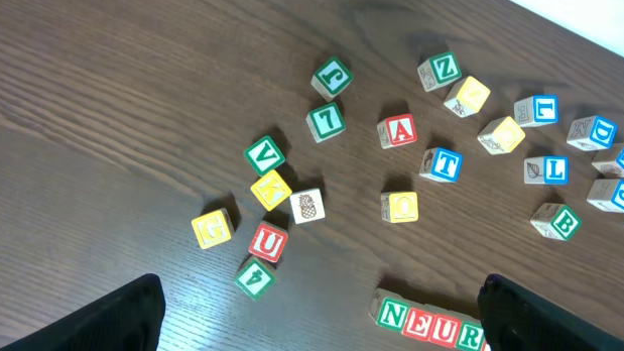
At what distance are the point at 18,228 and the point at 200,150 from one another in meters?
0.19

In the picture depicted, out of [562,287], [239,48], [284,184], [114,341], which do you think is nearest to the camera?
[114,341]

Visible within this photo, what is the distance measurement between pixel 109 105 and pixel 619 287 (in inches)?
24.72

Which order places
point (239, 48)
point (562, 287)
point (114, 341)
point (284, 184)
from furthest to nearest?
point (562, 287) → point (239, 48) → point (284, 184) → point (114, 341)

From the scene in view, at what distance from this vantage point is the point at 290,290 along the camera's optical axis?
13.80 inches

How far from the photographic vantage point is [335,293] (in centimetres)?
35.6

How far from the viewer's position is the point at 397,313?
1.090 feet

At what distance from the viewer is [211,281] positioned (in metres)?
0.34

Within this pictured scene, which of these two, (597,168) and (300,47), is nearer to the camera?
(300,47)

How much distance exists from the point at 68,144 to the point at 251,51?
0.21 metres

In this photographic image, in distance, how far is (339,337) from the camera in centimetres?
35.5

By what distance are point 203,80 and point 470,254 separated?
1.167 ft

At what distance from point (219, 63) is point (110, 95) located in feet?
0.38

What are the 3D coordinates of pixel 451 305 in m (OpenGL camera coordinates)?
(0.160, -0.149, -0.370)

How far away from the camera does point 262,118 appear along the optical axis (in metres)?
0.35

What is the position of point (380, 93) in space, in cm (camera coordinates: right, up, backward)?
(7.7, 9.2, -36.8)

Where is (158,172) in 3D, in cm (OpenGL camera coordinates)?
(-15.8, 0.3, -34.0)

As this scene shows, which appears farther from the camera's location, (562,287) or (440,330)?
(562,287)

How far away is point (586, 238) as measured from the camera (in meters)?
0.39

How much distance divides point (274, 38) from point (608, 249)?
475mm

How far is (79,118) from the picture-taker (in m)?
0.33

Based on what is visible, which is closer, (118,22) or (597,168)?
(118,22)

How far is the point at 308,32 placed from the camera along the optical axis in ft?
1.19
